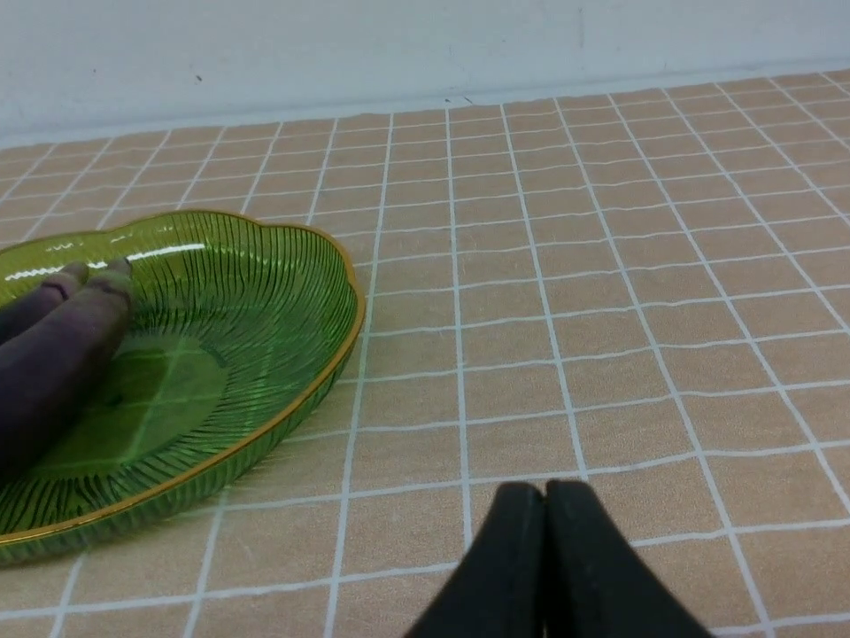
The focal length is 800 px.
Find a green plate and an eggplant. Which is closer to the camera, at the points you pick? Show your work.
Green plate: pixel (227, 366), depth: about 39.9 cm
Eggplant: pixel (6, 401), depth: about 31.6 cm
Comparison: 31.6 < 39.9
Closer to the camera: eggplant
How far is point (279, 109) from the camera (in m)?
0.72
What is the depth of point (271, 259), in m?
0.43
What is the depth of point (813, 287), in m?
0.43
